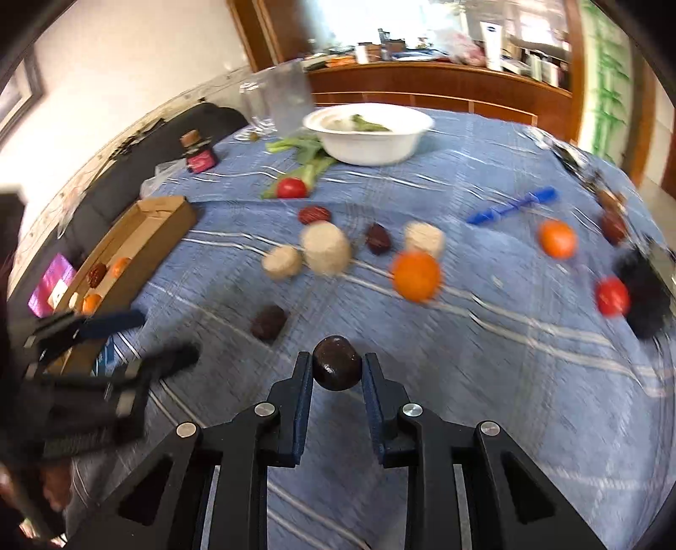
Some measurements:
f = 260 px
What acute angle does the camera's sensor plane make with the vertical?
around 48°
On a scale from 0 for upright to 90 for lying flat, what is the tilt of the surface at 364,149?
around 19°
